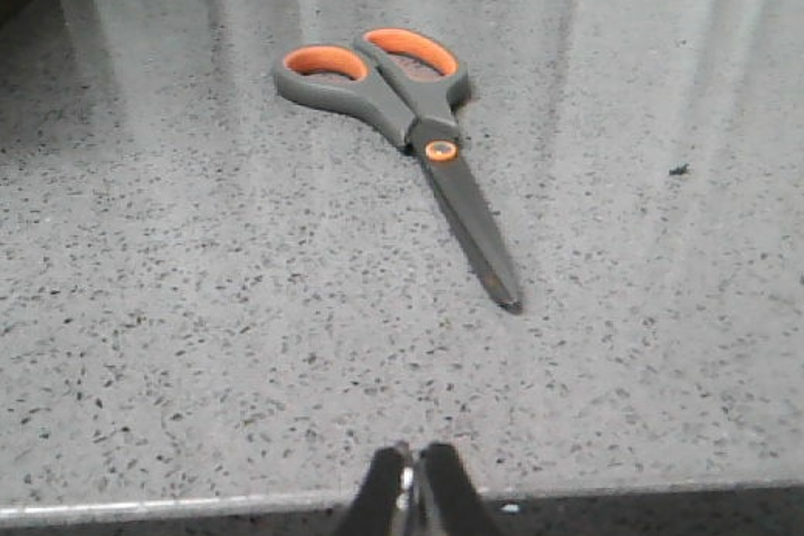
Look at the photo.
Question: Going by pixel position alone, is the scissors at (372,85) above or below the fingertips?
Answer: In the photo, the scissors at (372,85) is above the fingertips.

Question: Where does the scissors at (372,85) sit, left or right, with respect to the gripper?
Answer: For the scissors at (372,85), it's left.

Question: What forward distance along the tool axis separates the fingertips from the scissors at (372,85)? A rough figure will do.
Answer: Around 22 centimeters to go.

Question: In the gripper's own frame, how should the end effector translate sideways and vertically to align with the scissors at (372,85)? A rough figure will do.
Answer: Move the gripper 1 centimeter to the left and 4 centimeters up.

